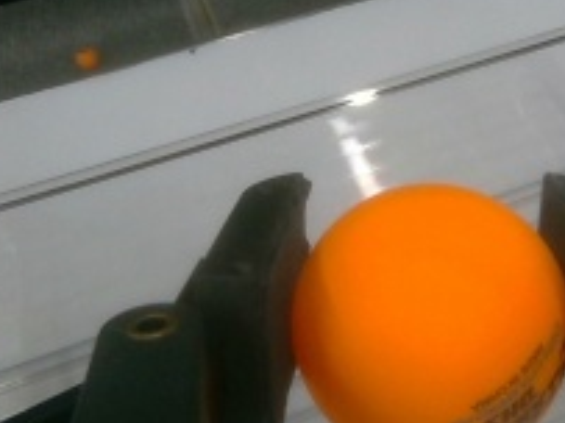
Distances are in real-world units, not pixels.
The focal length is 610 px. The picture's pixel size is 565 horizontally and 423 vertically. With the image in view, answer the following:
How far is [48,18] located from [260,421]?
1.365 metres

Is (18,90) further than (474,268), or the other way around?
(18,90)

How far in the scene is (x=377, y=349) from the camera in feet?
0.251

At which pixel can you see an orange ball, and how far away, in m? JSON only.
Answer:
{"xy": [430, 321], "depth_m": 0.075}

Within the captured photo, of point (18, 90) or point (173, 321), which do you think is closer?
point (173, 321)

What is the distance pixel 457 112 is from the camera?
0.230m

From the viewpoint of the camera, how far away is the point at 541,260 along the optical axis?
0.268 ft

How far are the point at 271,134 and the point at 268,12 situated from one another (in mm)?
1181

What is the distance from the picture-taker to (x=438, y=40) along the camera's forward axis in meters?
0.258

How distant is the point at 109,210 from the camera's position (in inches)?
8.84

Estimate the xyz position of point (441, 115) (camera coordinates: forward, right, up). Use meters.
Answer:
(0.231, 0.063, 0.038)

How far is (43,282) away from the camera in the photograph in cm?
21.2

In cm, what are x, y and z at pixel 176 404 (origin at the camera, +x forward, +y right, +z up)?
(6.0, -1.0, -1.8)

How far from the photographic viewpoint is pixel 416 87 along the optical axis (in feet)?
0.503

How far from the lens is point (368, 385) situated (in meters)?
0.077

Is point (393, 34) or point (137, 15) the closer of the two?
point (393, 34)

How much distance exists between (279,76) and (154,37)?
3.477 feet

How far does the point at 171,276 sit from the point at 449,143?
0.111 m
